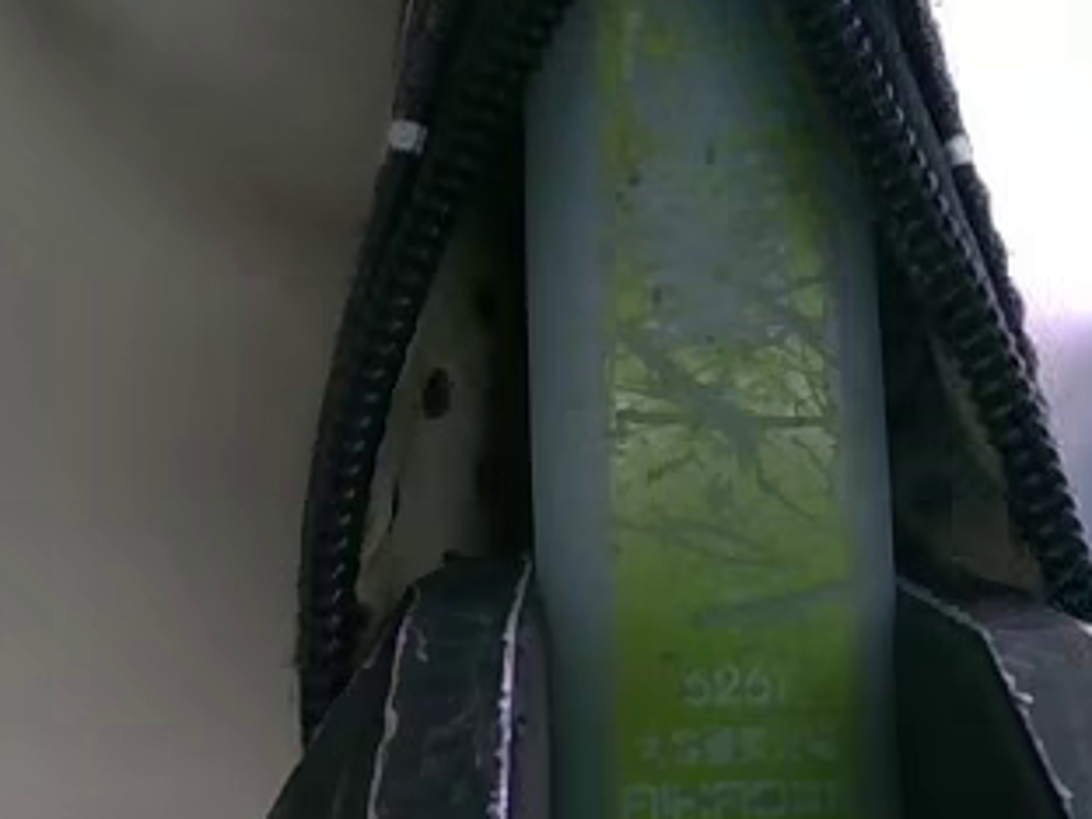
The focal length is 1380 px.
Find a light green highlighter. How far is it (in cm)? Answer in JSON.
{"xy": [701, 446], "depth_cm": 8.9}
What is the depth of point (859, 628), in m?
0.09
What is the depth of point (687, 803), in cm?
8.6
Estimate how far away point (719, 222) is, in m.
0.09
